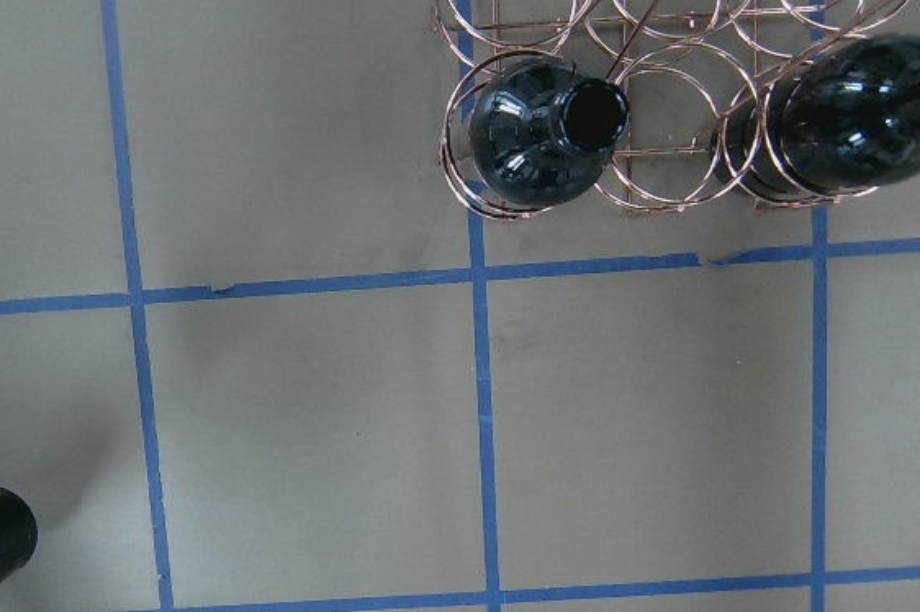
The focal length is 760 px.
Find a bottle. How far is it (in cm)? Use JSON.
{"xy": [547, 161], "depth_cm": 35.2}
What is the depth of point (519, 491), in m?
0.556
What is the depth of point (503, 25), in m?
0.515
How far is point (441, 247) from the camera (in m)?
0.535
